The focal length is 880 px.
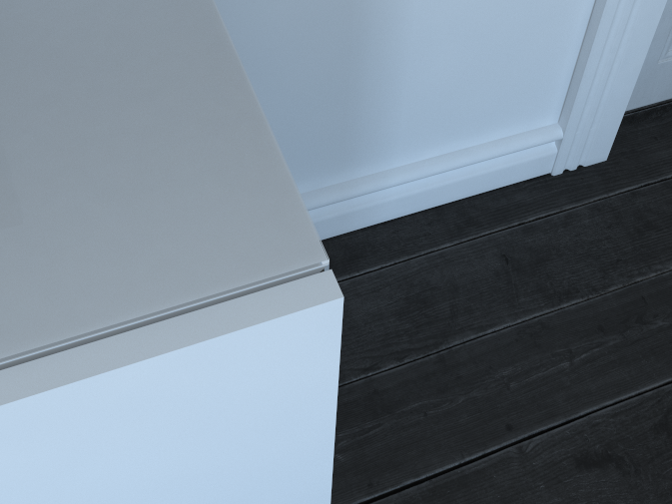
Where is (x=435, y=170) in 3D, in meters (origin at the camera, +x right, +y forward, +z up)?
(0.17, 1.49, 0.14)

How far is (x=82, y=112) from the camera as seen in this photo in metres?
9.84

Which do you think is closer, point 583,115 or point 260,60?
point 260,60

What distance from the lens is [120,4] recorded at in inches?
388

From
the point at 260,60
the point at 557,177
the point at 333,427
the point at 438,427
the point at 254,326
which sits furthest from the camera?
the point at 557,177

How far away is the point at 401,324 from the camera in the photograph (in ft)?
4.76

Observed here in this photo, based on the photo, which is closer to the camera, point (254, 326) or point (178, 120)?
point (254, 326)

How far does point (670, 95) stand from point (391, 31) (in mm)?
774

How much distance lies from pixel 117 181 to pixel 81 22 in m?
1.84

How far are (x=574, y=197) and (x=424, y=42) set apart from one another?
506 mm

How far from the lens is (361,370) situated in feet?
4.60

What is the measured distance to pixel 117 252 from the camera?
32.7 ft

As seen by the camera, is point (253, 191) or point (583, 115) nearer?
point (583, 115)

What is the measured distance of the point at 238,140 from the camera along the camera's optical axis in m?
10.5

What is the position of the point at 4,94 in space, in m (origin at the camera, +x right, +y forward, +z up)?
(-3.58, 9.43, 1.70)

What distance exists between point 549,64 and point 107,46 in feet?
30.2

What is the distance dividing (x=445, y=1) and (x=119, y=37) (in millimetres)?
9337

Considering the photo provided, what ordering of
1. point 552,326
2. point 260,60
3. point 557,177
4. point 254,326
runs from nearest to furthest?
point 254,326
point 260,60
point 552,326
point 557,177

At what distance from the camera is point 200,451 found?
0.72 m

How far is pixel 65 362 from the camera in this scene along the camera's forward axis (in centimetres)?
58

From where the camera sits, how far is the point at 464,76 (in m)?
1.36

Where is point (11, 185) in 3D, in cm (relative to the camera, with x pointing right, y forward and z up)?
(-348, 953, 72)

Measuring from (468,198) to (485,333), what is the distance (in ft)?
0.90
